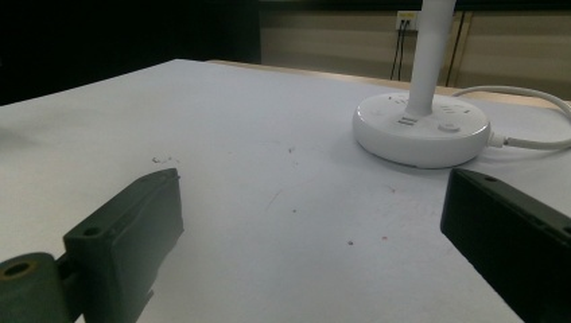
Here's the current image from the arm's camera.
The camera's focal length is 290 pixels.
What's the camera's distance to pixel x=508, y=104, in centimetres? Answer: about 34.9 centimetres
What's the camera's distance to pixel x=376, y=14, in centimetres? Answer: about 136.1 centimetres
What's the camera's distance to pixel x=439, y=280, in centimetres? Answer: about 15.3 centimetres
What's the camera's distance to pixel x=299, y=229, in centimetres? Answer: about 19.2 centimetres
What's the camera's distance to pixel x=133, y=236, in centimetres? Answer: about 6.6 centimetres
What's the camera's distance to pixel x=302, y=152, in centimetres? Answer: about 27.9 centimetres
